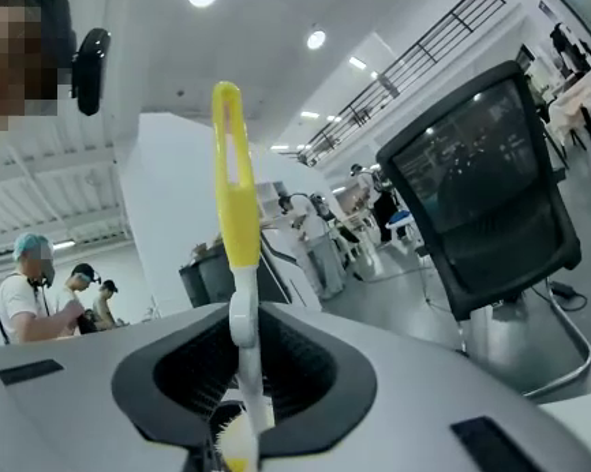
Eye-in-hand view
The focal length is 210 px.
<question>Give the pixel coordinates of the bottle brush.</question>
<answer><234, 193></answer>
